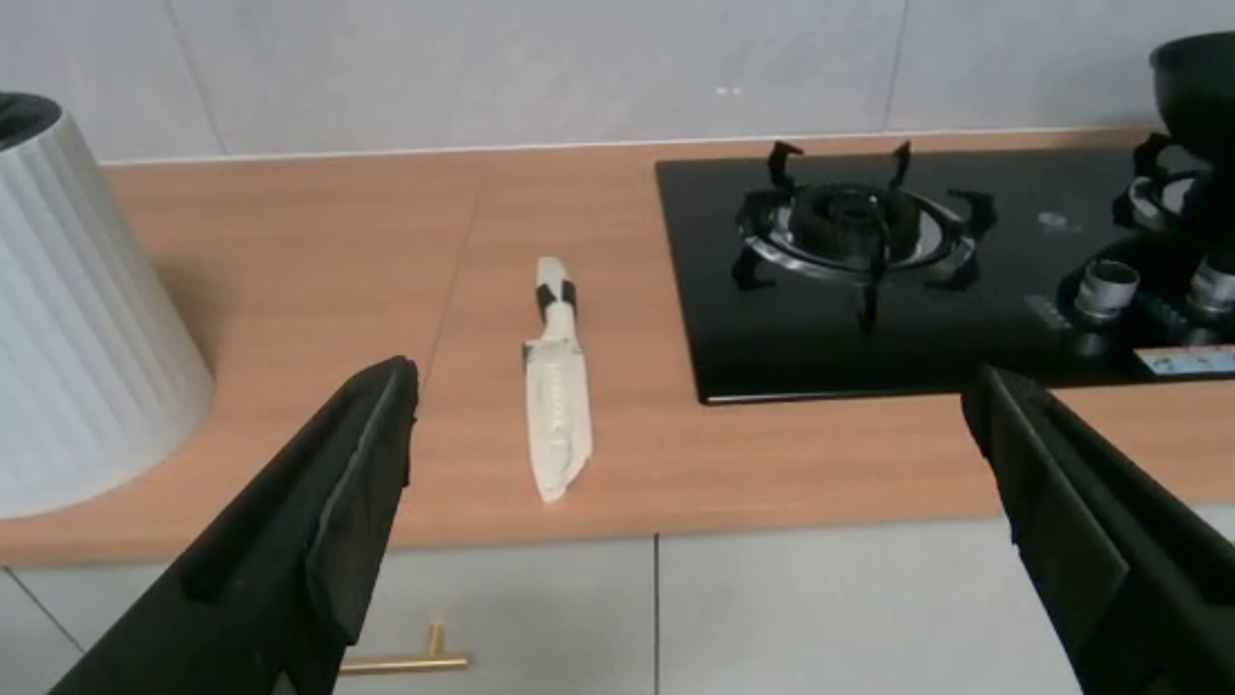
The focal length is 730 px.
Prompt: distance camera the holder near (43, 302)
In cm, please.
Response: In this image, the depth of the holder near (43, 302) is roughly 37.8 cm.

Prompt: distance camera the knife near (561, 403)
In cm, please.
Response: In this image, the depth of the knife near (561, 403) is roughly 45.9 cm.

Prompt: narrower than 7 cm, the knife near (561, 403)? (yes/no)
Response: yes

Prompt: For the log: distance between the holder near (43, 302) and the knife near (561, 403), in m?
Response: The distance of the holder near (43, 302) from the knife near (561, 403) is about 0.282 m.

